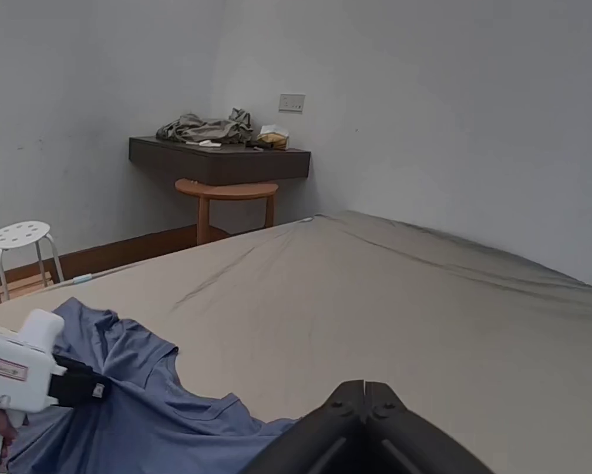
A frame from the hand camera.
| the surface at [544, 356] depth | 0.559m |
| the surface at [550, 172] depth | 0.989m |
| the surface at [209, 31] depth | 2.005m |
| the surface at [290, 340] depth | 0.620m |
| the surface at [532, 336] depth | 0.635m |
